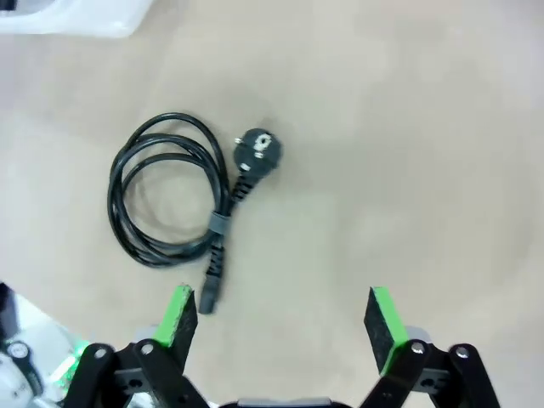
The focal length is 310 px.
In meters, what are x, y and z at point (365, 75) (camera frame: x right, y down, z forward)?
(0.077, -0.111, 0.227)

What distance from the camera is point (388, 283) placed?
0.26 meters

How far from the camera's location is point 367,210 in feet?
0.82

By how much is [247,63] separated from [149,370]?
0.23m

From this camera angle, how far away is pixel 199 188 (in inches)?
10.41

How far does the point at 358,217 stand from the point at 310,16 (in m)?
0.18

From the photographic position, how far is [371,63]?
0.735 feet

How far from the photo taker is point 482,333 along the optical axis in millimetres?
258

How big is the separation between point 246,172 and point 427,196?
153 millimetres

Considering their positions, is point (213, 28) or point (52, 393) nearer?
point (213, 28)

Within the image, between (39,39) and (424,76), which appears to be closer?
(424,76)

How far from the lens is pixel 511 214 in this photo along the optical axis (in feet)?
0.76

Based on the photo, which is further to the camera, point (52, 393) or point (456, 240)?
point (52, 393)

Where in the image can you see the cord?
(174, 200)

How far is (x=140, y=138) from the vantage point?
0.26 meters

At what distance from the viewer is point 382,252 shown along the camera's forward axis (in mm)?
255

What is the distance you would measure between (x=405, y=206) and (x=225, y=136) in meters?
0.16

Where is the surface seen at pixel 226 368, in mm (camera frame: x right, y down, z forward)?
(-48, 169, 300)
